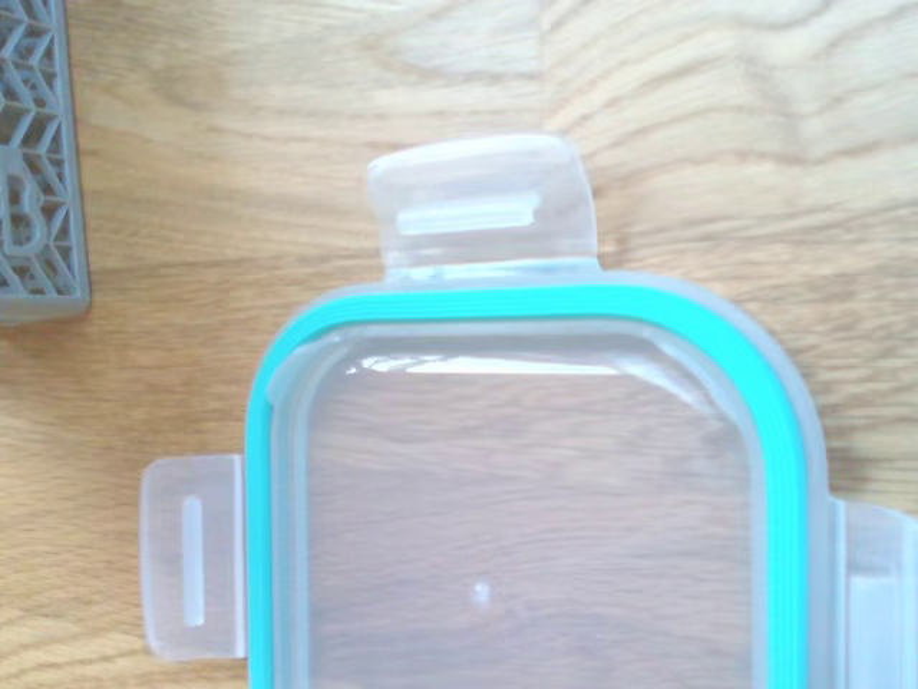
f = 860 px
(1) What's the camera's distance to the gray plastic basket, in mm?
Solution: 234 mm
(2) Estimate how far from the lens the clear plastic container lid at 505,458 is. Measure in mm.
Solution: 180 mm
